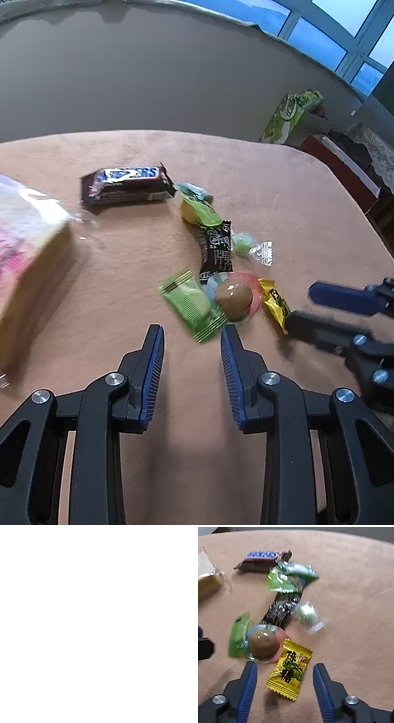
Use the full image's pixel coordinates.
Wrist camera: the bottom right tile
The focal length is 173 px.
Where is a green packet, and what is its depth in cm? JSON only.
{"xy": [239, 634], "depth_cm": 17.0}
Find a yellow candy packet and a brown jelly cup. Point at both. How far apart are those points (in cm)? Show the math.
Yellow candy packet: pixel (288, 670), depth ≈ 13.9 cm
Brown jelly cup: pixel (263, 644), depth ≈ 15.7 cm
Difference across the image ≈ 3.0 cm
Depth difference = 15.7 - 13.9 = 1.8 cm
Distance = sqrt(difference across the image^2 + depth difference^2) = sqrt(3.0^2 + 1.8^2) = 3.5 cm
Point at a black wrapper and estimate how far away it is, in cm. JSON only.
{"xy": [281, 608], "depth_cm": 17.7}
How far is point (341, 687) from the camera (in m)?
0.091
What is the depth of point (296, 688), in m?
0.137
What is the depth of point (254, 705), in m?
0.138
